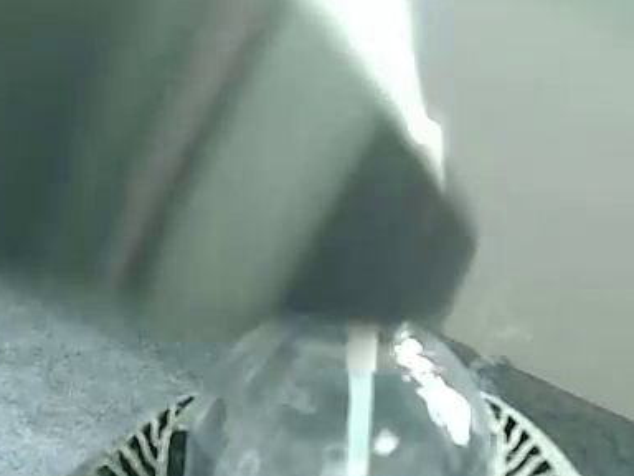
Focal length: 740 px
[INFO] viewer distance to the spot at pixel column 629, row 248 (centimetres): 44
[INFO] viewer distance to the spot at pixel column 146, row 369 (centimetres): 37
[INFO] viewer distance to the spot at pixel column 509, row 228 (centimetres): 46
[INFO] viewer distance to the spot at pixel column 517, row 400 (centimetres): 44
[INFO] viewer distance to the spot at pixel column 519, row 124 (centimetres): 44
